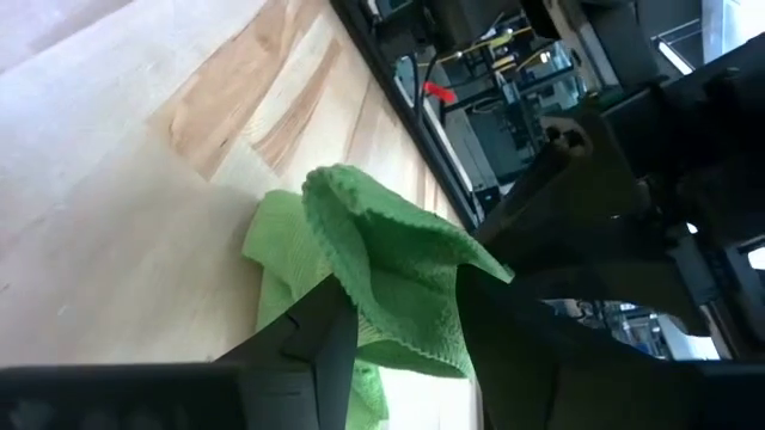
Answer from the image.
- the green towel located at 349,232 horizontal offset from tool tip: Left by 2 cm.
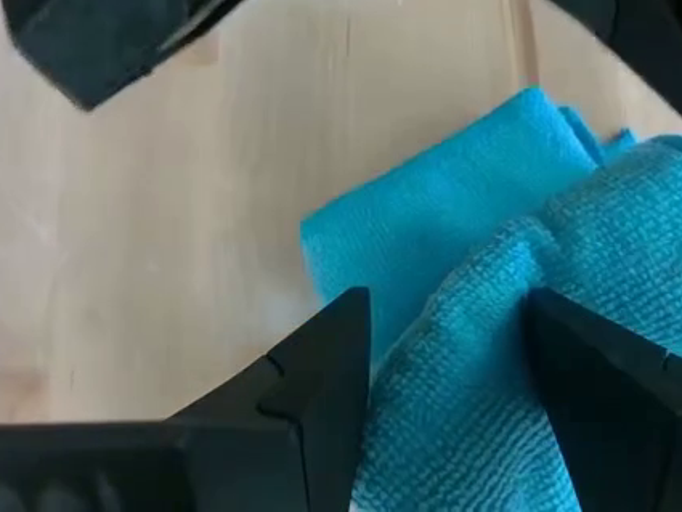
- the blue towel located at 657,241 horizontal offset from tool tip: Right by 4 cm.
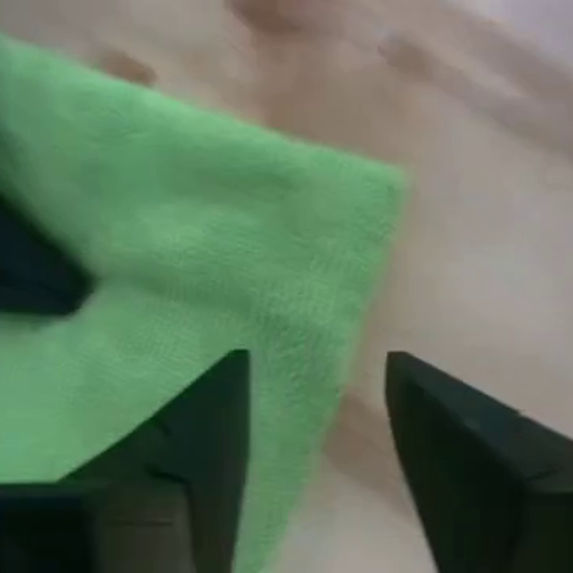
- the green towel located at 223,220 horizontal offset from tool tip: Left by 3 cm.
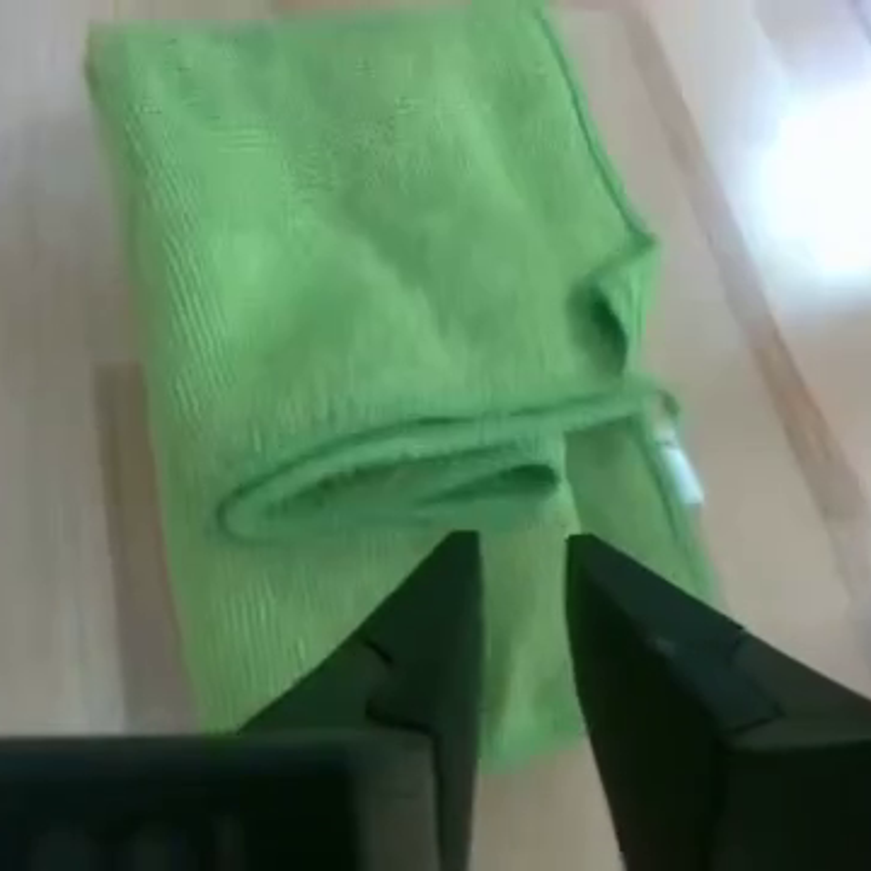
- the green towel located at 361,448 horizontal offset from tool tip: Left by 3 cm.
